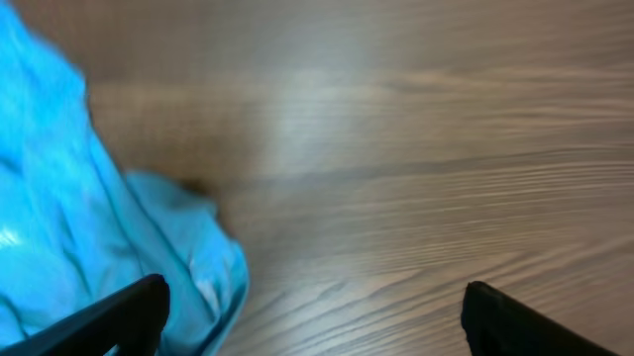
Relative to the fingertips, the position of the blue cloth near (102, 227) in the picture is higher.
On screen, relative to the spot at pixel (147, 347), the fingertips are higher.
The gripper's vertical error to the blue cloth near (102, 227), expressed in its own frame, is 55mm down.
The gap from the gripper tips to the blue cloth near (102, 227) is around 193mm.
